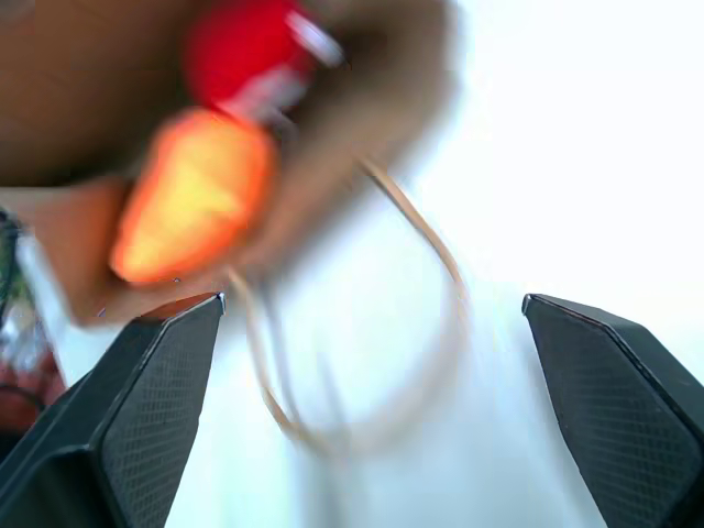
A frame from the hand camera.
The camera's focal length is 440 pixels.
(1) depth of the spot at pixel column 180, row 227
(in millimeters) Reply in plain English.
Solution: The z-distance from the camera to the spot at pixel column 180, row 227 is 188 millimeters.
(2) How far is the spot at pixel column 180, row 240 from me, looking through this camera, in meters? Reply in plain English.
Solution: The spot at pixel column 180, row 240 appears at a camera distance of 0.188 meters.
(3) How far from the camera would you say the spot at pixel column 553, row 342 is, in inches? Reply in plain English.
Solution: Measured from the camera, the spot at pixel column 553, row 342 is 3.6 inches away.
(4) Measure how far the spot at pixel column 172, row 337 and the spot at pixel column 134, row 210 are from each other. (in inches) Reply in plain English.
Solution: The distance from the spot at pixel column 172, row 337 to the spot at pixel column 134, row 210 is 5.8 inches.
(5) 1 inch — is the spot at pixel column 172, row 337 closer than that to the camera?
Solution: no
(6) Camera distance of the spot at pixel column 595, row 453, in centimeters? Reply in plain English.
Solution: Looking through the camera, the spot at pixel column 595, row 453 is about 7.4 centimeters away.
